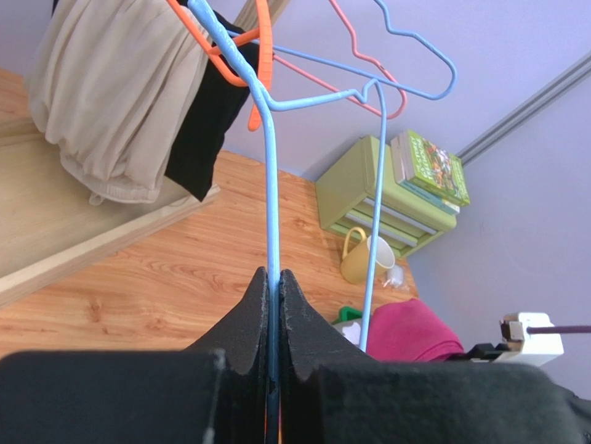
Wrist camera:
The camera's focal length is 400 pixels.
**The spot at [190, 301] and the spot at [431, 293]: which one is nearer to the camera?**
The spot at [190, 301], I think.

**Now determine: the spot at [394, 75] or the spot at [459, 140], which is farther from the camera?**
That's the spot at [459, 140].

**Say the depth of the spot at [341, 341].**
Roughly 8.4 cm.

